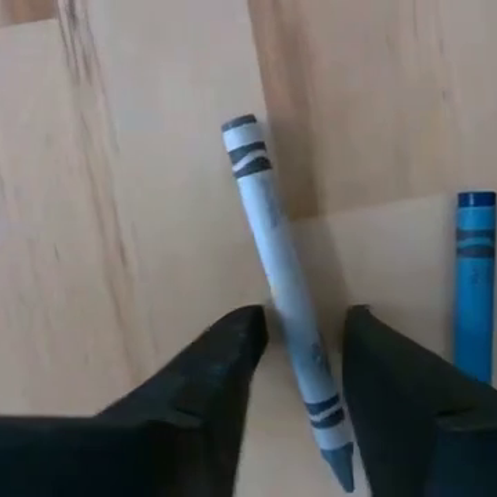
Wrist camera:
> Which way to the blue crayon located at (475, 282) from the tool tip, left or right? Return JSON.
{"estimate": "right"}
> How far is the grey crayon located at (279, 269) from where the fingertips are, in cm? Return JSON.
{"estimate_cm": 3.2}
